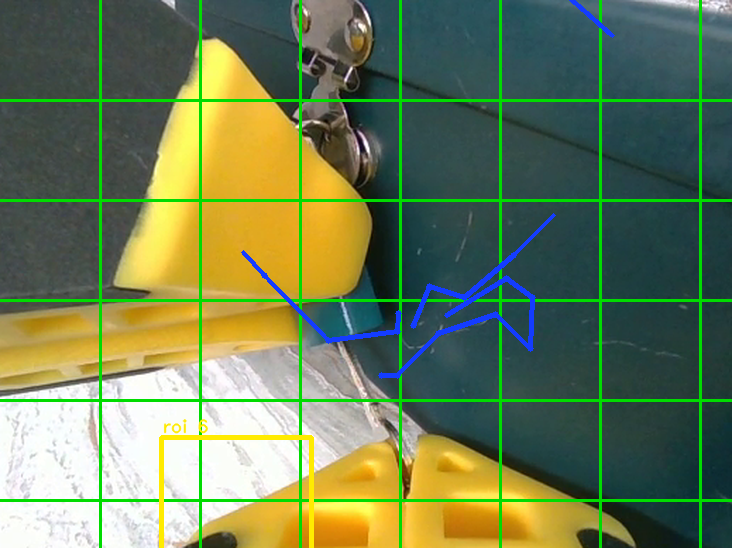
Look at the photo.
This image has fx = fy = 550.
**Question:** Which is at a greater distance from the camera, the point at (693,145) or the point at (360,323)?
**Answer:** Looks like the point at (360,323).

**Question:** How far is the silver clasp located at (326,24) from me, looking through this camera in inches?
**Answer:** The camera is 3.4 inches from the silver clasp located at (326,24).

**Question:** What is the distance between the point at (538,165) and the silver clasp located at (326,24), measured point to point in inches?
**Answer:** About 1.7 inches apart.

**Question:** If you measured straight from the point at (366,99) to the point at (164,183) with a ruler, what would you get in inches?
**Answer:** Somewhere around 1.5 inches.

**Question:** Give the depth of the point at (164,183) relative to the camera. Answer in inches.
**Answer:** About 2.5 inches.

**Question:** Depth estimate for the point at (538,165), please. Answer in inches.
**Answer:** Maybe 2.6 inches.

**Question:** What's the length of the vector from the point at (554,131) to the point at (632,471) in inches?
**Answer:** The distance is about 1.7 inches.

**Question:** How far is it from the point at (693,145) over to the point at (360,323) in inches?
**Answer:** It comes to 2.2 inches.

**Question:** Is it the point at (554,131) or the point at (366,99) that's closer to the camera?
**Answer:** That's the point at (554,131).

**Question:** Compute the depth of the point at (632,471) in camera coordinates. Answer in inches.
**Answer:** It's about 2.6 inches away.

